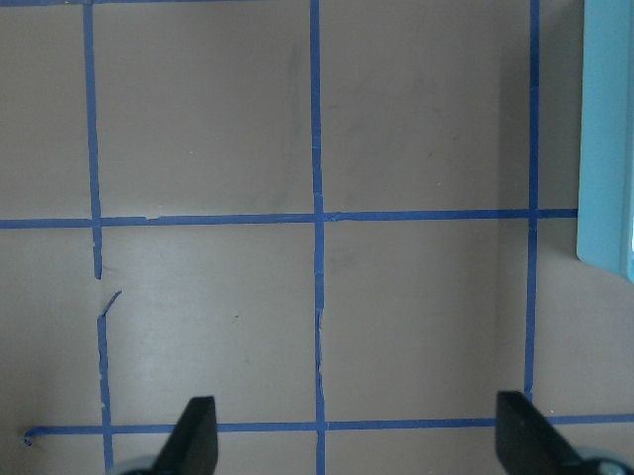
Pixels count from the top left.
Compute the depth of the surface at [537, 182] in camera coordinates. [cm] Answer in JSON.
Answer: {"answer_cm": 50.9}
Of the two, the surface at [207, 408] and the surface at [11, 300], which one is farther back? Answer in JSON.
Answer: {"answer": "surface at [11, 300]"}
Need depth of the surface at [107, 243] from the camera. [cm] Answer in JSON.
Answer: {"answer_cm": 51.0}
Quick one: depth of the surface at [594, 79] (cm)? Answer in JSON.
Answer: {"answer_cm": 47.3}
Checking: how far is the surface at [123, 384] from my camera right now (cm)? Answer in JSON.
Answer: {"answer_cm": 52.4}
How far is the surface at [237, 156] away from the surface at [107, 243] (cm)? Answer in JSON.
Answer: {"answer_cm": 17.5}
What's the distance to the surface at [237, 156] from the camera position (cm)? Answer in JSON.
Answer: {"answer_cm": 50.3}
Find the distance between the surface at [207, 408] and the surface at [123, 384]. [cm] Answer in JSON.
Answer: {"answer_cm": 45.1}
